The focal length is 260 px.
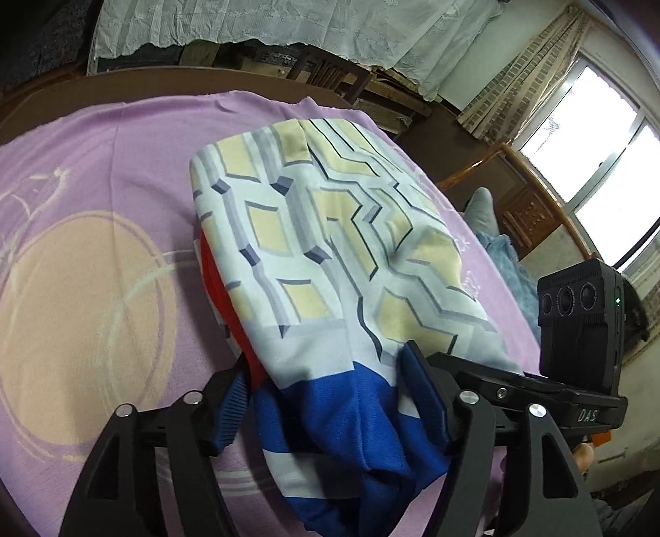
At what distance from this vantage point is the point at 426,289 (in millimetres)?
115

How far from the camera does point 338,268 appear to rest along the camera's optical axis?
0.363ft

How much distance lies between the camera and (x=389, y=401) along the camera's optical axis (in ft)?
0.281

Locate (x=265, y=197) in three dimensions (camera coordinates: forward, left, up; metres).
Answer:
(0.117, 0.031, 0.034)

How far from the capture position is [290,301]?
9.1 centimetres

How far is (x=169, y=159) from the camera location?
0.189m

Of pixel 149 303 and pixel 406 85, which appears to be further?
pixel 406 85

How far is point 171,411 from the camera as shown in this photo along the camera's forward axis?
59 mm

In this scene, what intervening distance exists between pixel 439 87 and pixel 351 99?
95.1 centimetres

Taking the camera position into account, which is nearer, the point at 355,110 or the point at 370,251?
the point at 370,251

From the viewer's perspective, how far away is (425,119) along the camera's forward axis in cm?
140.8

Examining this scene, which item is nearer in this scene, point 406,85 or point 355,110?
point 355,110

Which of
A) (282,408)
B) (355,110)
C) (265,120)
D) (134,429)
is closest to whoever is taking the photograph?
(134,429)

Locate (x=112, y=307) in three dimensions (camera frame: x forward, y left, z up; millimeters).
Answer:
(104, 123, -20)

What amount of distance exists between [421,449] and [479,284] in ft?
1.008

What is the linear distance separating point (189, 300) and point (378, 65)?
1.416m

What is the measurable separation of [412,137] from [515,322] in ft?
5.102

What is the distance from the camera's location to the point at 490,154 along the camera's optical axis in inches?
27.77

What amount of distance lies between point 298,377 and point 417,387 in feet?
0.148

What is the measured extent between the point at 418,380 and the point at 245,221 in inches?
3.77

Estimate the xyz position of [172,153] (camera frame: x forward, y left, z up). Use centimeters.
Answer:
(19.5, 15.1, 11.3)

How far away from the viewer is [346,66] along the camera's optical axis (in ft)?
2.410

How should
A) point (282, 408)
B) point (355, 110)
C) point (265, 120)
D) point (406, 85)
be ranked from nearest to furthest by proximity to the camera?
point (282, 408), point (265, 120), point (355, 110), point (406, 85)
